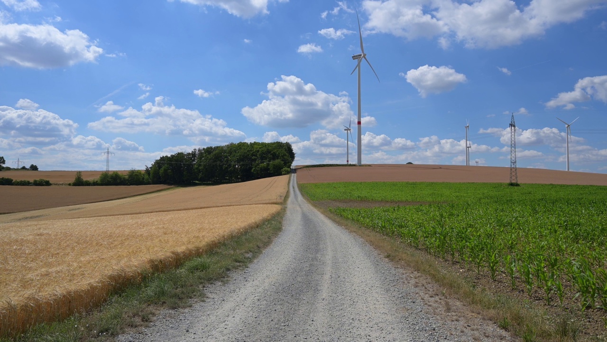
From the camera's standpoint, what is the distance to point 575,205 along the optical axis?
93.3 ft

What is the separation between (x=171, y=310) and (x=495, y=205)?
1243 inches

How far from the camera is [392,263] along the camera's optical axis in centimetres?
1312

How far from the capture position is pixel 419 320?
7.11 m

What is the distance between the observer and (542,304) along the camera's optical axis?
319 inches

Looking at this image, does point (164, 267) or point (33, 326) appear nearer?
point (33, 326)

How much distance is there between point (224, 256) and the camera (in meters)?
13.3

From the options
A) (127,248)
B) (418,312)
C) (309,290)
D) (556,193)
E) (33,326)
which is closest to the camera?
(33,326)

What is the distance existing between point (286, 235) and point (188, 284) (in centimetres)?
1129

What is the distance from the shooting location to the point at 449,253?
577 inches

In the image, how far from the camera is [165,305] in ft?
26.2

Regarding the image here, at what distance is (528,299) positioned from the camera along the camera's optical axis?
8.49 m

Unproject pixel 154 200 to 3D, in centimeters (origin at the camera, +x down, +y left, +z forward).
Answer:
(623, 3187, 6794)

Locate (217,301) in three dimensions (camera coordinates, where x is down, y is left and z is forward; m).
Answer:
(3.48, 2.29, 8.50)

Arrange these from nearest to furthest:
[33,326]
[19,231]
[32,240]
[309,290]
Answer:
[33,326]
[309,290]
[32,240]
[19,231]

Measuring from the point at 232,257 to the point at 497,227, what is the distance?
13.9 m

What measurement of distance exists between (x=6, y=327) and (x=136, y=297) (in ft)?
8.45

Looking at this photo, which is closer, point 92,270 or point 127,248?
point 92,270

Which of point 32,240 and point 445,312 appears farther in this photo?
point 32,240

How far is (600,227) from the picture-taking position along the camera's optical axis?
14602mm

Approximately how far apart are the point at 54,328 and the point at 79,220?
30.0 meters

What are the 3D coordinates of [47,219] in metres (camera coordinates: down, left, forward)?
(6.66, 35.41, 44.00)

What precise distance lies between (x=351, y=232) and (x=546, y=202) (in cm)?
2590
